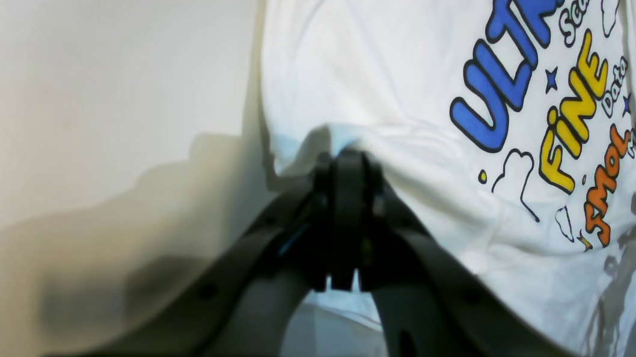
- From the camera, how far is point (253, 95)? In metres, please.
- 0.137m
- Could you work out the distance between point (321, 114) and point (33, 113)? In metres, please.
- 0.096m
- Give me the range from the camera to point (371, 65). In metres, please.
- 0.150m
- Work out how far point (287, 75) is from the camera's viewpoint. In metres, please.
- 0.134m
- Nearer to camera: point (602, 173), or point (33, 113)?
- point (33, 113)
